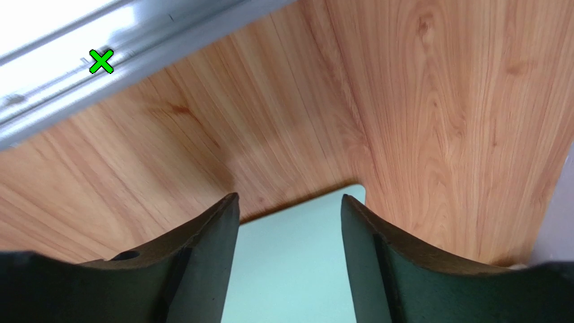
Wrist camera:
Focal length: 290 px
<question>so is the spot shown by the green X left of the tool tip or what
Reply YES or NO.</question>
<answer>YES</answer>
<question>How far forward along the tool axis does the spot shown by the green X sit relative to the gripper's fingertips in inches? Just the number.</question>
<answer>0.5</answer>
